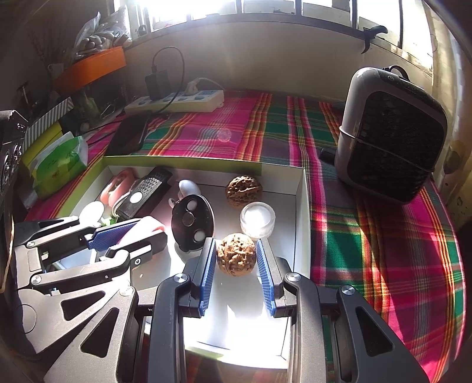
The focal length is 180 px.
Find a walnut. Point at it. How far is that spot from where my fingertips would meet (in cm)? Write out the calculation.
Where the fingertips would meet: at (236, 247), depth ≈ 12.9 cm
Walnut: at (236, 250), depth ≈ 11.4 cm
Ahead = object depth − fingertip depth = 11.4 − 12.9 = -1.5 cm
Right of the fingertips ≈ 0.0 cm
Down from the fingertips ≈ -0.2 cm
Total distance = √(ahead² + right² + down²) = √((-1.5)² + 0.0² + (-0.2)²) = 1.5 cm
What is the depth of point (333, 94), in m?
0.352
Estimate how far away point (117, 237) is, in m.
0.126
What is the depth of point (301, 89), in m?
0.372
